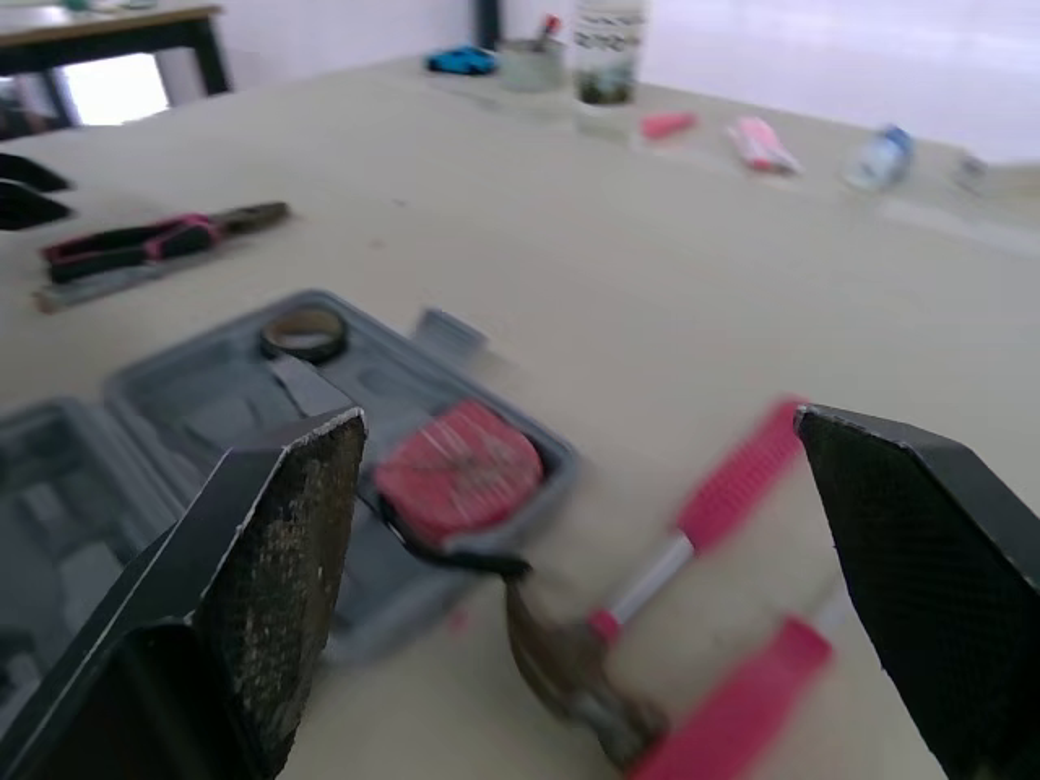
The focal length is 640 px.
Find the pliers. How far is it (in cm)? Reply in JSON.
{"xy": [189, 234], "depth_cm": 41.9}
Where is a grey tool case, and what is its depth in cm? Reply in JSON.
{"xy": [95, 478], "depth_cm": 25.2}
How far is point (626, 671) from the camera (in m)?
0.198
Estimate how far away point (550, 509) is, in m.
0.247
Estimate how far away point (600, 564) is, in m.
0.235
